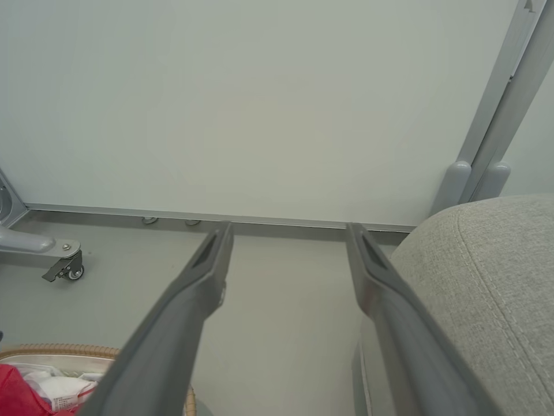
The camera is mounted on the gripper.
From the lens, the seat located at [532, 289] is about 17.0 centimetres away.
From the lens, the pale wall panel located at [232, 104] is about 46.0 centimetres away.
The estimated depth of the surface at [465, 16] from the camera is 35.3 centimetres.
